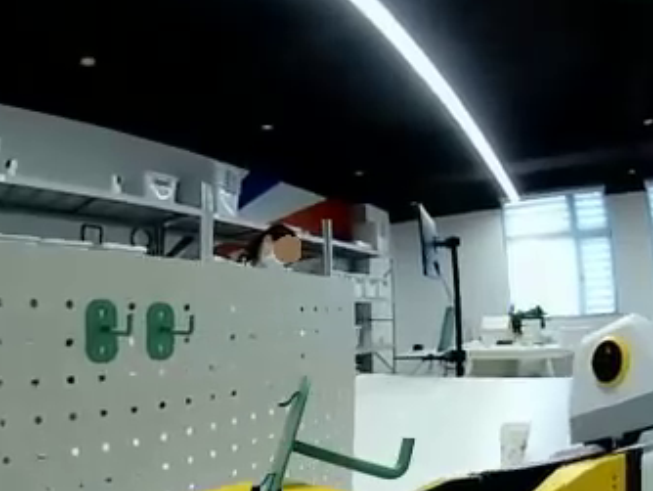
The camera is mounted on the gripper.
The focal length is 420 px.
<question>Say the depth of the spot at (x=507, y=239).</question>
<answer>Around 571cm.</answer>
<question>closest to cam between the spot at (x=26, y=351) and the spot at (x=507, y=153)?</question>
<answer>The spot at (x=26, y=351).</answer>
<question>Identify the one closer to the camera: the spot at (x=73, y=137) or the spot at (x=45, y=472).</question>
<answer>The spot at (x=45, y=472).</answer>
